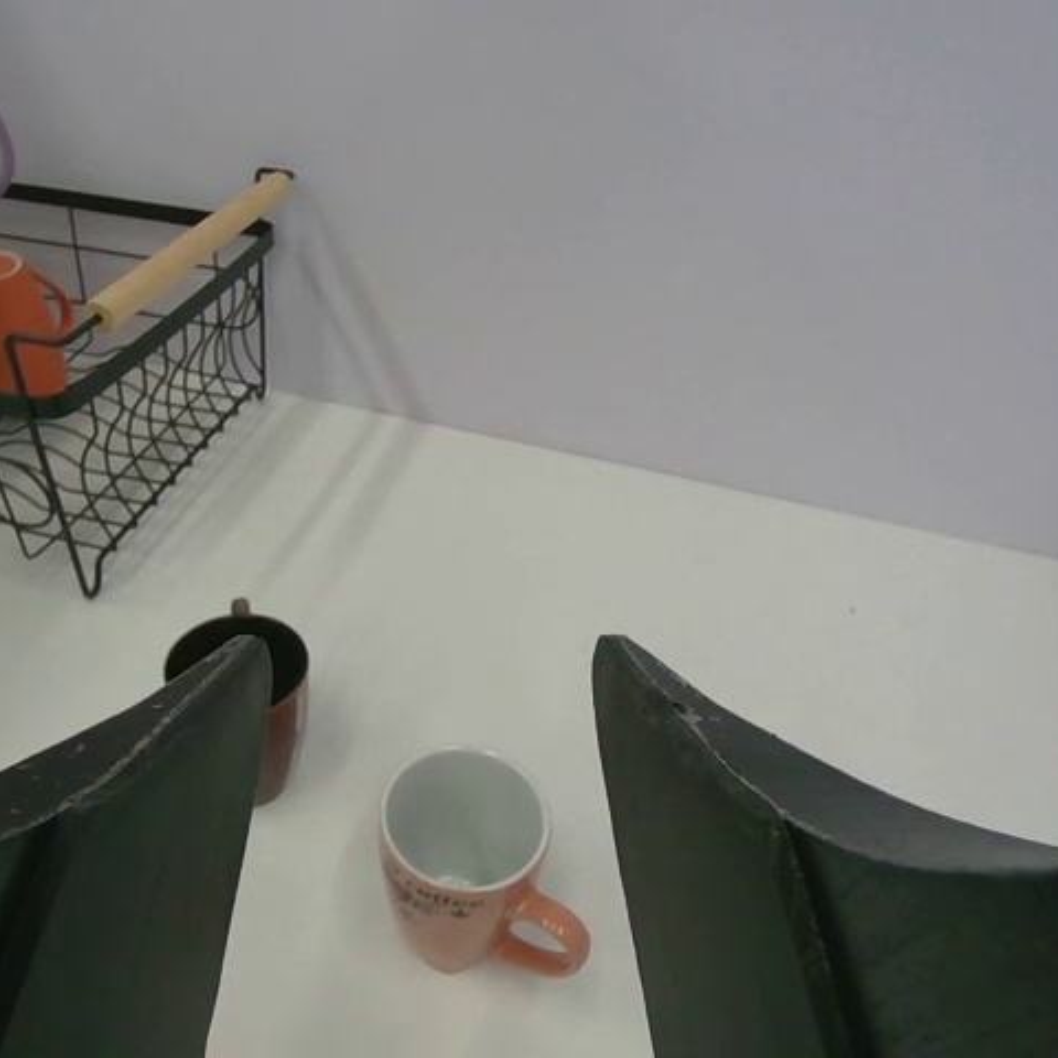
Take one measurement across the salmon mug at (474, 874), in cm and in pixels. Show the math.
Actual span ~ 9.0 cm
Opposite edges: (435, 752), (502, 957)
Span in pixels = sqrt((502 - 435)**2 + (957 - 752)**2) = 216 px
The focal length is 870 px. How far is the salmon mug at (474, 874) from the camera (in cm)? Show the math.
Depth = focal length * actual span / span in pixels = 870 * 9.0 / 216 = 36.2 cm
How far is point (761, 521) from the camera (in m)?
0.667
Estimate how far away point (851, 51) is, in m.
0.512
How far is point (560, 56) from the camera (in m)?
0.558
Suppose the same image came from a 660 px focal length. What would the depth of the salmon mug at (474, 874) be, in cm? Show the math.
Depth = focal length * actual span / span in pixels = 660 * 9.0 / 216 = 27.5 cm
